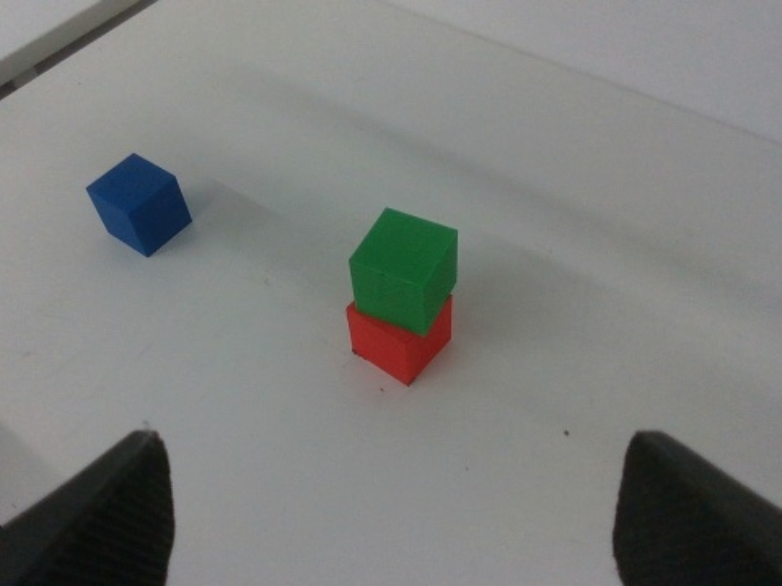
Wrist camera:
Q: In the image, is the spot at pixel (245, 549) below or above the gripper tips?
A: below
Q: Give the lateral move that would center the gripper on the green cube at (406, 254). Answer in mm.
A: right by 23
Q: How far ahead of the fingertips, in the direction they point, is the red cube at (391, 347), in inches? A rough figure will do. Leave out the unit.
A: 13
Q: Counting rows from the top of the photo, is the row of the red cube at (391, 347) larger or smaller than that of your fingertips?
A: smaller
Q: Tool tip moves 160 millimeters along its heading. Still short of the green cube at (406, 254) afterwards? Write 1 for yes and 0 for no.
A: 1
